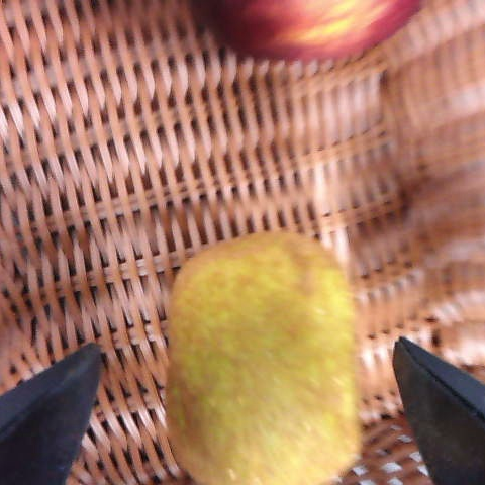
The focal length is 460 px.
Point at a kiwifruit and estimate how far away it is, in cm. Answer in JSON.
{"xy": [262, 354], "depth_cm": 10.5}
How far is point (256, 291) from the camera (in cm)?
10.6
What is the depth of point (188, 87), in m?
0.148
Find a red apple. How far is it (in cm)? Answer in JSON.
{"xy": [307, 20], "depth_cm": 11.0}
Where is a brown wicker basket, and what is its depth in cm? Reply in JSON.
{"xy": [70, 152], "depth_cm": 14.6}
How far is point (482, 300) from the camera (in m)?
0.141
